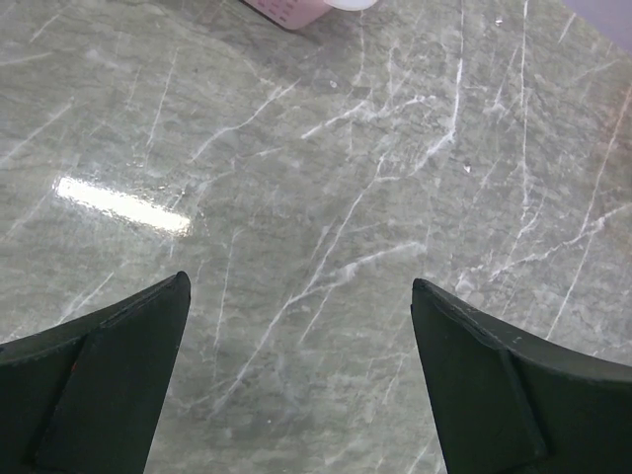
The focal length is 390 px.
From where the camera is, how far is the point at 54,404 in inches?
2.89

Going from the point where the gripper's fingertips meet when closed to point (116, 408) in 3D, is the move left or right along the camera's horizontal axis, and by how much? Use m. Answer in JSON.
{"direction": "left", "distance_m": 0.044}

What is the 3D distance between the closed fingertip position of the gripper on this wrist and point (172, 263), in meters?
0.189

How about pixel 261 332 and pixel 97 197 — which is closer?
pixel 97 197

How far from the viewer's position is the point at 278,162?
34.5 cm

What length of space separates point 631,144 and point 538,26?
0.224 m

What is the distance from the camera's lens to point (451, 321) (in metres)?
0.105

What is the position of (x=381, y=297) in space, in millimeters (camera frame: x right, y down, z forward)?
(65, 56, 374)

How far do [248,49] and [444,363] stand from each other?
32.4 centimetres

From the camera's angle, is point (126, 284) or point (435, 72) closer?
point (126, 284)

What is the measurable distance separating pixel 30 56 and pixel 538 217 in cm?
52.6

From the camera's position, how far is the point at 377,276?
0.374 m

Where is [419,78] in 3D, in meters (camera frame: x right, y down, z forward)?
(0.112, -0.173, 0.413)

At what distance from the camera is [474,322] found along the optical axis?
9.8 cm

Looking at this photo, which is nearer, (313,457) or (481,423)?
(481,423)

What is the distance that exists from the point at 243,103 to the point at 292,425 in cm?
28.2

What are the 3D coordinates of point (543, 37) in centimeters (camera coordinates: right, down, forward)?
(29.7, -26.3, 49.6)

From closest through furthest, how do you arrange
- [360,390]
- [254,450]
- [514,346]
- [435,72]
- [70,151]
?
[514,346]
[70,151]
[254,450]
[360,390]
[435,72]

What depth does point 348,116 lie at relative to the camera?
1.234 feet

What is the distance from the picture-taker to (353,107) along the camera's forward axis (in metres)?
0.379

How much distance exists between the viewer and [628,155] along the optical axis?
545mm

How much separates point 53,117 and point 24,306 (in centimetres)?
13.8

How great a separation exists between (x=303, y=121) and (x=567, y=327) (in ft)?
1.320

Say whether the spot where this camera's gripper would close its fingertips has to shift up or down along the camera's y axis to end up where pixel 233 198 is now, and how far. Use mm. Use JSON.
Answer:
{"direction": "up", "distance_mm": 52}

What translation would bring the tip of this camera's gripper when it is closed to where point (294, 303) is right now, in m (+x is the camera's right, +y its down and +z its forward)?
(-0.012, 0.039, 0.191)

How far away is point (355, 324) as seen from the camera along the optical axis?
0.361m

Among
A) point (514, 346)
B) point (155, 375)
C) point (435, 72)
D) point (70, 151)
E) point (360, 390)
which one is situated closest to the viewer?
point (514, 346)
